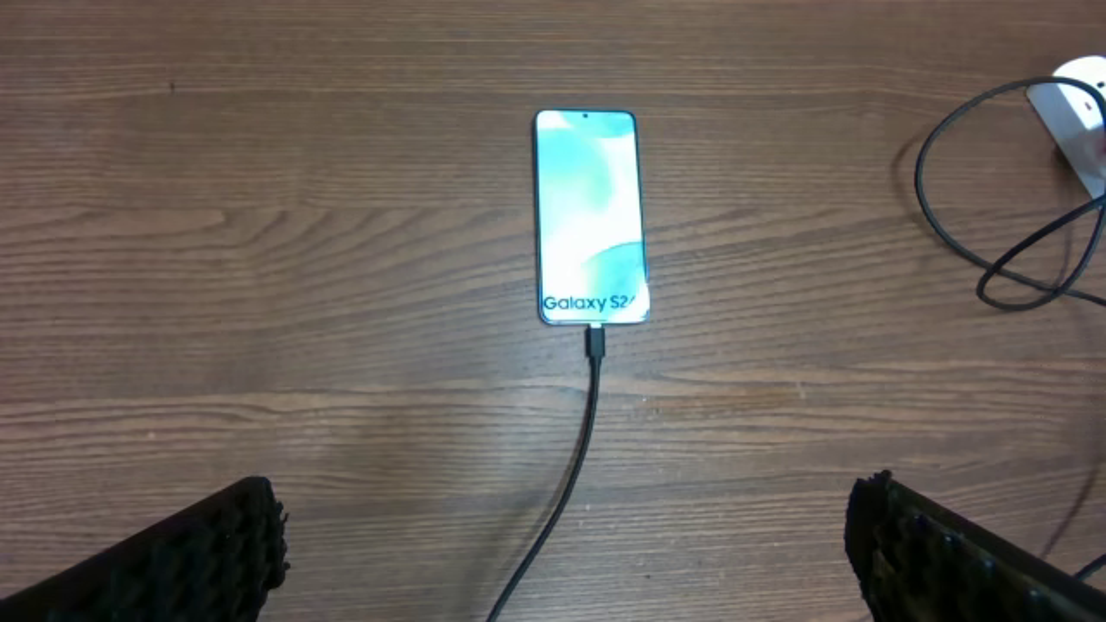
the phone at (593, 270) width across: 7.4 centimetres
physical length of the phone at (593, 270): 15.6 centimetres
